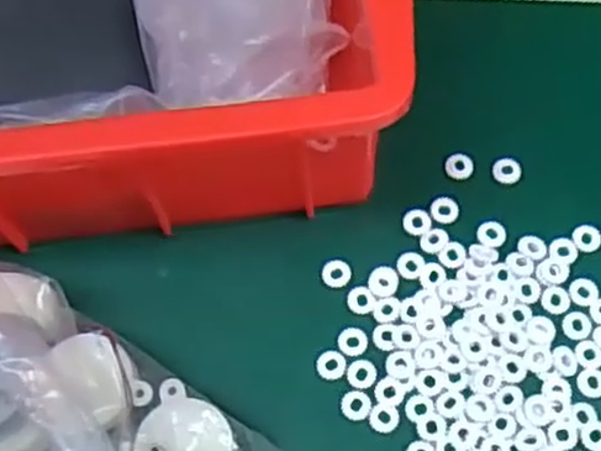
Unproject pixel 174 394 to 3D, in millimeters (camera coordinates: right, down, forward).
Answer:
(-42, 56, 276)

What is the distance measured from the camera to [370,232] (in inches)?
12.55

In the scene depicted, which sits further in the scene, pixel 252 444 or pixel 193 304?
pixel 193 304

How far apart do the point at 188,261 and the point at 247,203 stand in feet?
0.129

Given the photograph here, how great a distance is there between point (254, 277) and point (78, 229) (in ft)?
0.226

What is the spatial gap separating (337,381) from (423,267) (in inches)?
2.12

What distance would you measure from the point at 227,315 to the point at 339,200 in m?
0.061

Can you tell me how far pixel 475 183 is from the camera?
32.4cm

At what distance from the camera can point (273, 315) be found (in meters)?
0.312

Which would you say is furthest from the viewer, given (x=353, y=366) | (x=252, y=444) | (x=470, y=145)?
(x=470, y=145)

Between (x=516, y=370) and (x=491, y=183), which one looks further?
(x=491, y=183)

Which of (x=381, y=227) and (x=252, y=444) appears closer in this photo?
(x=252, y=444)

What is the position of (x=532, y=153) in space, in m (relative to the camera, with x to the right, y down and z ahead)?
(0.092, -0.028, 0.326)

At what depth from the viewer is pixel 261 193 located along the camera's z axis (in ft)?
0.986

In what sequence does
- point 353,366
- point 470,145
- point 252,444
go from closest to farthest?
point 252,444 → point 353,366 → point 470,145

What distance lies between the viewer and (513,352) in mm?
294

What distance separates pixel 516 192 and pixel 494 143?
0.022 m

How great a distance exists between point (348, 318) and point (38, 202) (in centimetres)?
12.0

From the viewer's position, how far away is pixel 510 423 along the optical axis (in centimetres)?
28.5

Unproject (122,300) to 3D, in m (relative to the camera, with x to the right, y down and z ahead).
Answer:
(-0.067, 0.029, 0.319)

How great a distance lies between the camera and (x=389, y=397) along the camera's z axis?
0.959 ft

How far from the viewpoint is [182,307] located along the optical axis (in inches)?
12.52

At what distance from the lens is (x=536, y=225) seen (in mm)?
315
